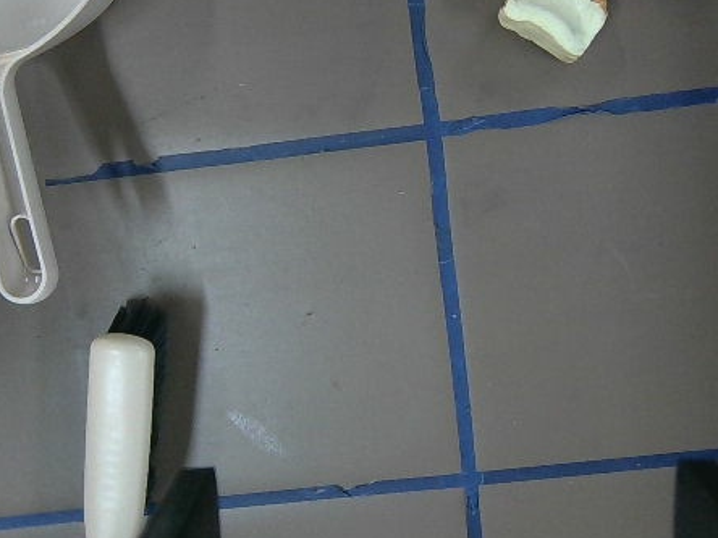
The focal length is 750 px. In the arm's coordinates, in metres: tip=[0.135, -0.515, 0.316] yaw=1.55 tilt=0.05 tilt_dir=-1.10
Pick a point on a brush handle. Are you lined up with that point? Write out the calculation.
Brush handle: pixel (120, 383)
Spot straight below the gripper: (425, 234)
Error right in the picture ≈ -0.181 m
Error up in the picture ≈ -0.079 m
Picture right, in the arm's axes = (cos(yaw), sin(yaw)) = (cos(1.55), sin(1.55)) = (0.021, 1.000)
Picture up, in the arm's axes = (-sin(yaw), cos(yaw)) = (-1.000, 0.021)
Move = error right · picture right + error up · picture up = -0.181 · (0.021, 1.000) + (-0.079) · (-1.000, 0.021) = (0.075, -0.183) m
Goal = tip + move = (0.135, -0.515) + (0.075, -0.183) = (0.210, -0.698) m
Length of the move = √(0.075² + (-0.183)²) = 0.198 m
Lined up (within 0.02 m)? 0.198 ≥ 0.02, so no
